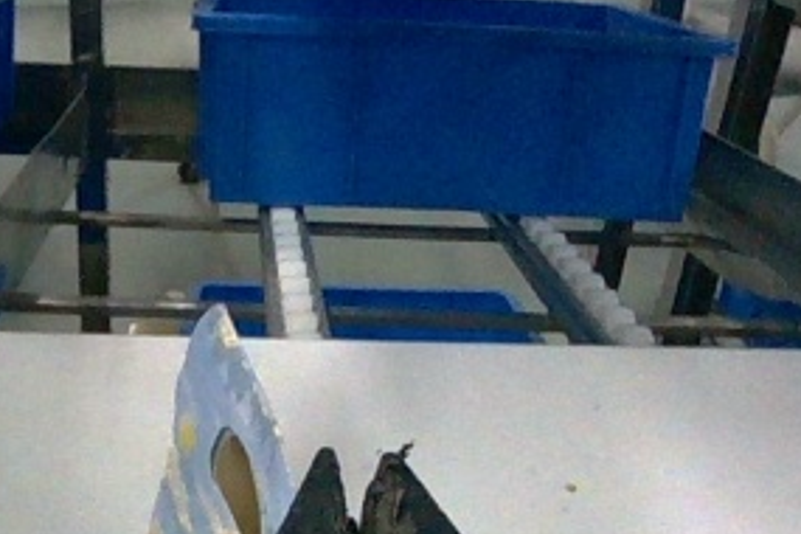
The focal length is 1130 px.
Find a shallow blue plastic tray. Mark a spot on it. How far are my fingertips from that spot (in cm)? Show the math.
Where the fingertips would meet: at (356, 477), depth ≈ 10.1 cm
Shallow blue plastic tray: at (555, 108), depth ≈ 98.4 cm
Forward = object depth - fingertip depth = 98.4 - 10.1 = 88.3 cm
Right of the fingertips ≈ 25.2 cm
Down from the fingertips ≈ -12.3 cm
Total distance = √(forward² + right² + down²) = √(88.3² + 25.2² + (-12.3)²) = 92.6 cm
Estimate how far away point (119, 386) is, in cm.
57.0
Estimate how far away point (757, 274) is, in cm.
100.6
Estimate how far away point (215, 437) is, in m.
0.32
